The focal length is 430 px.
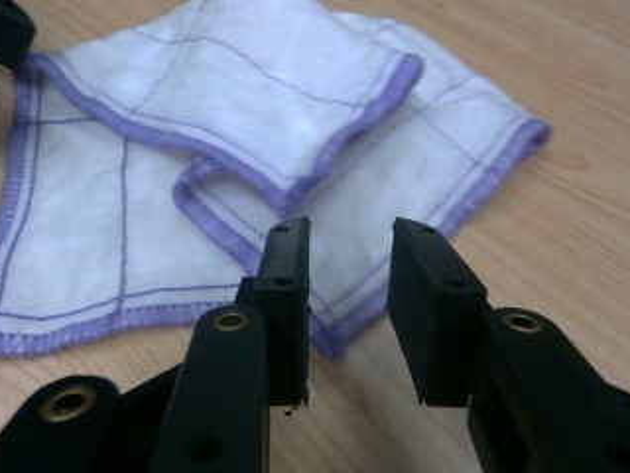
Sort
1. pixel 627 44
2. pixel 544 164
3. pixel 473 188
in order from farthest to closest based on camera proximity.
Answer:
pixel 627 44 > pixel 544 164 > pixel 473 188

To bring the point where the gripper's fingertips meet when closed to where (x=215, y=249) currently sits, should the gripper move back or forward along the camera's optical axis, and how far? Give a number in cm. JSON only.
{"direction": "forward", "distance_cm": 3.6}

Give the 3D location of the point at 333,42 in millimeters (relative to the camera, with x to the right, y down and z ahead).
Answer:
(7, -73, 161)

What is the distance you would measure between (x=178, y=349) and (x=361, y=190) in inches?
3.26

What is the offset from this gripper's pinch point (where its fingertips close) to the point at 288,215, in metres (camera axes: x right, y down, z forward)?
(-0.016, -0.013, 0.026)

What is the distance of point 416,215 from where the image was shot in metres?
0.158

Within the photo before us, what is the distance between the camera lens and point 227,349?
64mm

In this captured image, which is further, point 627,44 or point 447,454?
point 627,44

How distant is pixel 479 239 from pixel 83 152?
0.157 m

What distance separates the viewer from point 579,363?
61mm

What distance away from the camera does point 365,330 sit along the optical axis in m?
0.137

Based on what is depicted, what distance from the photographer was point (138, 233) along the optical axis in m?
0.149

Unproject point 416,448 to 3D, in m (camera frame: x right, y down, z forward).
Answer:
(0.028, 0.059, 0.119)

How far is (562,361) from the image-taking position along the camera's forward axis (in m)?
0.061

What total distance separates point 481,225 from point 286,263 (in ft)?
0.353

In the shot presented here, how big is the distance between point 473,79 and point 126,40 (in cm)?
15.5

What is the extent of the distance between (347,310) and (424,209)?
0.169ft

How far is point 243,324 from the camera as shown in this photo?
71 mm

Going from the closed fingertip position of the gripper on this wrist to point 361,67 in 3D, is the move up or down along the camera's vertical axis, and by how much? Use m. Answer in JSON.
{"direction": "up", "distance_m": 0.068}

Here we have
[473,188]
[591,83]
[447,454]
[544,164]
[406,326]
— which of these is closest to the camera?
[406,326]

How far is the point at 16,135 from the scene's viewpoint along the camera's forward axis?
0.555ft

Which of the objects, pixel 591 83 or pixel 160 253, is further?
pixel 591 83

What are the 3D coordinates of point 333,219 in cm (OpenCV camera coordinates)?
(0.6, -0.6, 14.7)

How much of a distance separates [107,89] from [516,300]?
17.5 cm

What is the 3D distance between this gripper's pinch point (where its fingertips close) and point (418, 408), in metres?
0.051

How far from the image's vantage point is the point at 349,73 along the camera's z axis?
156 millimetres
